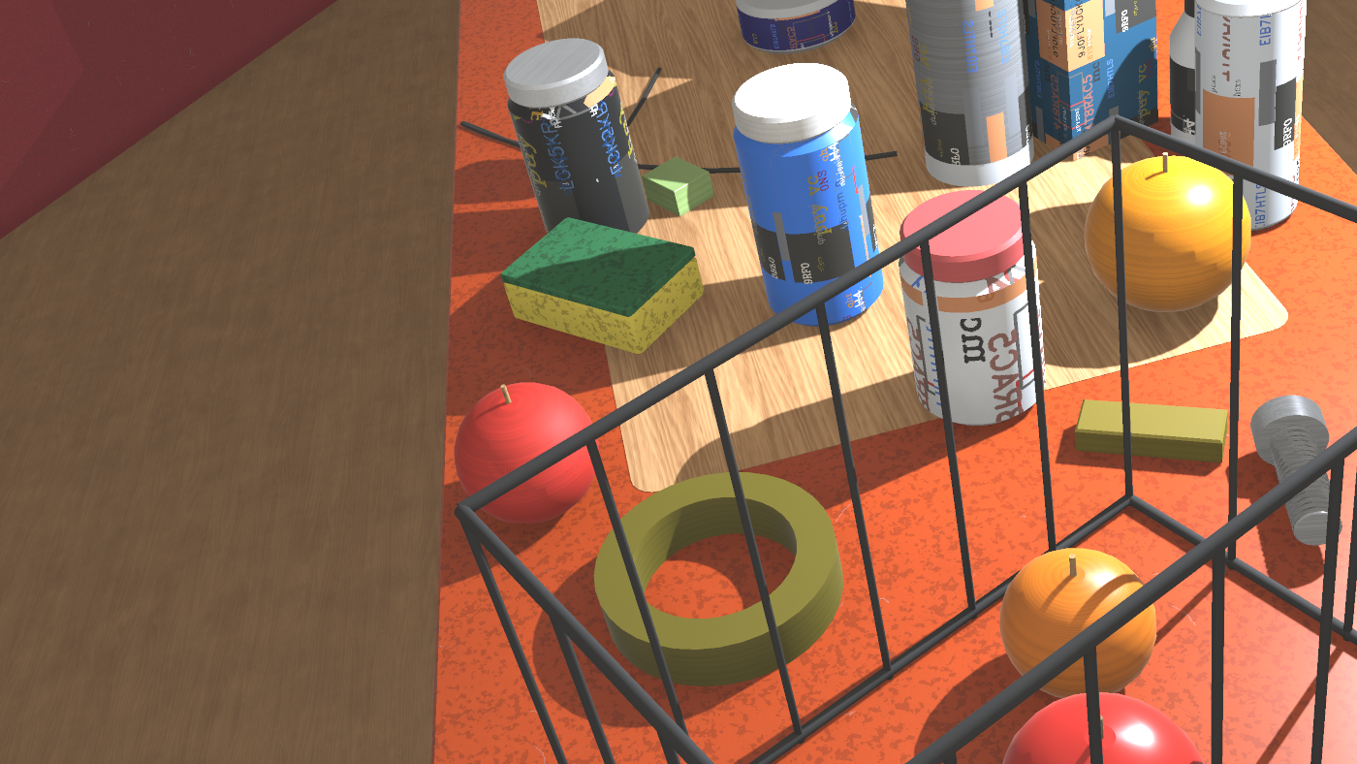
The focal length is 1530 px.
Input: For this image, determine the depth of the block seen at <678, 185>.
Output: 37.9 in
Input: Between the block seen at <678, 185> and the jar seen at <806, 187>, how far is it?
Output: 7.5 in
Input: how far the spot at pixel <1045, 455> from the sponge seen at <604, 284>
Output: 12.2 in
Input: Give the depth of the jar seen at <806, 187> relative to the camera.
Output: 30.9 in
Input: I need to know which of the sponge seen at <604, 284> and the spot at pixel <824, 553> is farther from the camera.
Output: the sponge seen at <604, 284>
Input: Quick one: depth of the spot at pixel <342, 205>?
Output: 111.5 in
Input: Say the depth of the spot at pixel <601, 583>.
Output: 27.2 in
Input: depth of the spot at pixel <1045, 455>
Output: 25.2 in
